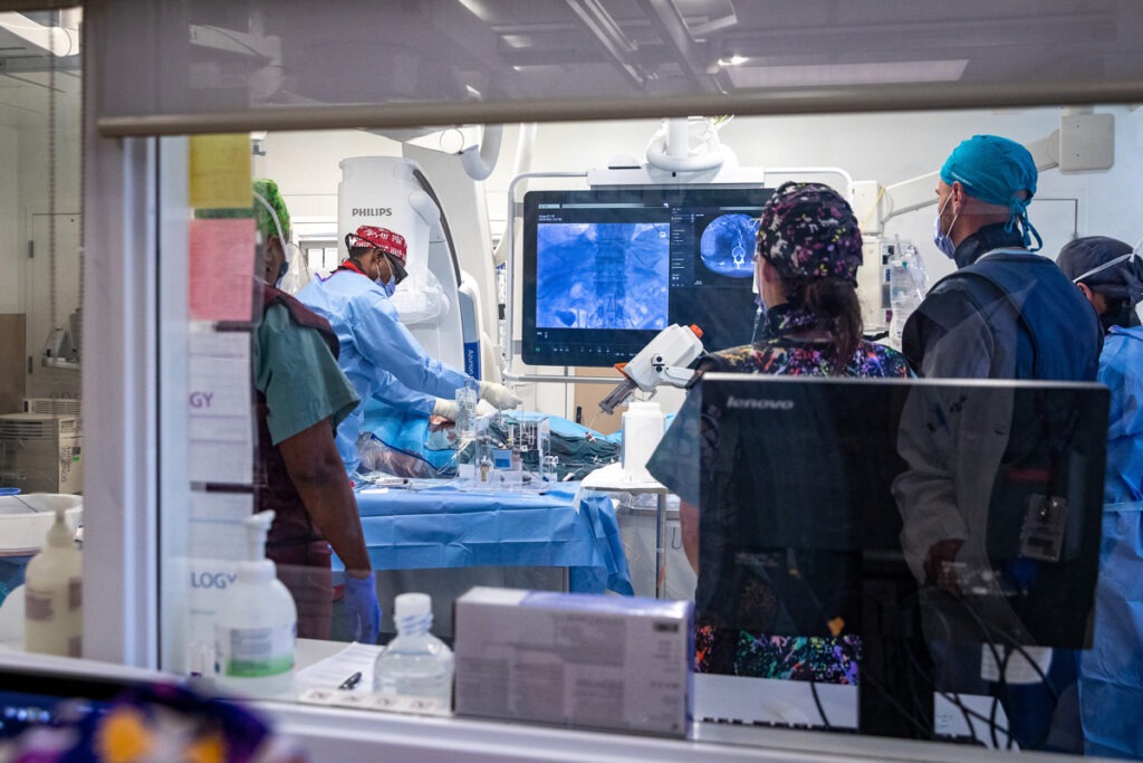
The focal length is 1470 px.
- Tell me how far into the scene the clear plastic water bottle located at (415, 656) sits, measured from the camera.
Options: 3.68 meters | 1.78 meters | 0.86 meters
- 1.78 meters
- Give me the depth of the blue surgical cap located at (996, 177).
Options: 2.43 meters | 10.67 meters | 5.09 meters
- 2.43 meters
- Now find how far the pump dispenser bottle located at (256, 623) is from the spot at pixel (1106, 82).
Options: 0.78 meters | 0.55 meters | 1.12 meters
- 1.12 meters
